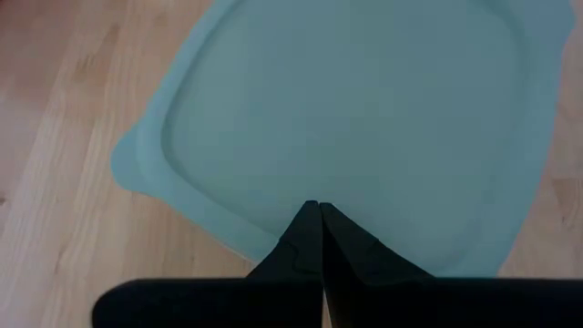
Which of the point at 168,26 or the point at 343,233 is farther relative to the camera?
the point at 168,26

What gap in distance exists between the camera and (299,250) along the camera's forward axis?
0.070m

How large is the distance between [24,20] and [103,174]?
168 mm

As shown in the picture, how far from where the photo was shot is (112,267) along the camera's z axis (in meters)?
0.170

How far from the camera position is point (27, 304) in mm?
166

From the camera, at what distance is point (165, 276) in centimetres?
17.1

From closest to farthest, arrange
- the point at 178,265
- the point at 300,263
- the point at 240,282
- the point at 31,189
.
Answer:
1. the point at 240,282
2. the point at 300,263
3. the point at 178,265
4. the point at 31,189

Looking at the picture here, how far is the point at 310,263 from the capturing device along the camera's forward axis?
0.210 ft

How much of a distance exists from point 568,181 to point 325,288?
0.170m

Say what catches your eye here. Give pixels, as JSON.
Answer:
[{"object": "pale teal lid", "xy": [364, 119]}]

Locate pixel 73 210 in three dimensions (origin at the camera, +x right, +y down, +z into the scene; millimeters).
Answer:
(-138, 27, 183)

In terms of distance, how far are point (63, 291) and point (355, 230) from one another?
0.180 meters

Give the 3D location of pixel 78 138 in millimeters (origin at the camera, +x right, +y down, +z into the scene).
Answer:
(-147, -20, 200)

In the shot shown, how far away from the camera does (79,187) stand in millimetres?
188

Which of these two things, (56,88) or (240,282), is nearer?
(240,282)

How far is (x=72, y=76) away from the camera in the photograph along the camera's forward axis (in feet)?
0.717

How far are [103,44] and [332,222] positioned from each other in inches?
9.46

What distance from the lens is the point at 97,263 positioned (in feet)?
0.561
